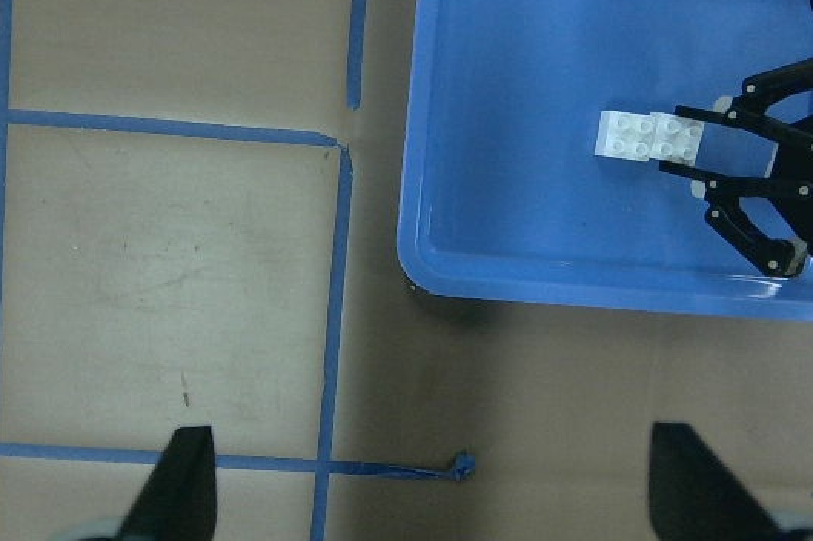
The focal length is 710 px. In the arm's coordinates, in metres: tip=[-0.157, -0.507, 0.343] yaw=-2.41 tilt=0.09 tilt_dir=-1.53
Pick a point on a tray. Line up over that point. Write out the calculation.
Tray: at (563, 13)
Where the gripper would land: (374, 235)
Error right in the picture ≈ 0.135 m
Error up in the picture ≈ 0.155 m
Picture right, in the arm's axes = (cos(yaw), sin(yaw)) = (cos(-2.41), sin(-2.41)) = (-0.744, -0.668)
Picture up, in the arm's axes = (-sin(yaw), cos(yaw)) = (0.668, -0.744)
Move = error right · picture right + error up · picture up = 0.135 · (-0.744, -0.668) + 0.155 · (0.668, -0.744) = (0.003, -0.206) m
Goal = tip + move = (-0.157, -0.507) + (0.003, -0.206) = (-0.154, -0.713) m
Length of the move = √(0.003² + (-0.206)²) = 0.206 m
Lined up to begin with (within 0.02 m)? 0.206 ≥ 0.02, so no
